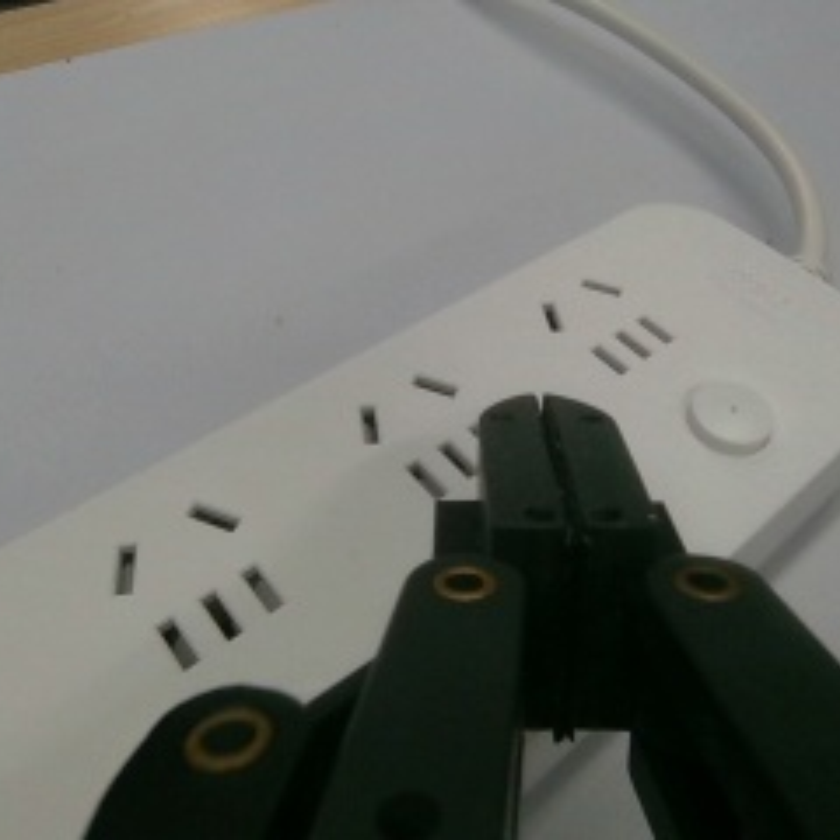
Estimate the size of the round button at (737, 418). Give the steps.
Actual span ≈ 1.5 cm
Endpoints: (687, 418), (771, 418)
Span in the image = 771 − 687 = 84 px
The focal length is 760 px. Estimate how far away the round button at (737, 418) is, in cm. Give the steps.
Distance from the camera = focal length × actual span / span in the image = 760 × 1.5 / 84 = 13.6 cm
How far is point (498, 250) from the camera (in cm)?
19.9
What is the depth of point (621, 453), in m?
0.089
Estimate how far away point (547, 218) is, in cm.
20.9
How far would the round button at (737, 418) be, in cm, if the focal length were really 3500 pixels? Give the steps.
Distance from the camera = focal length × actual span / span in the image = 3500 × 1.5 / 84 = 62.5 cm
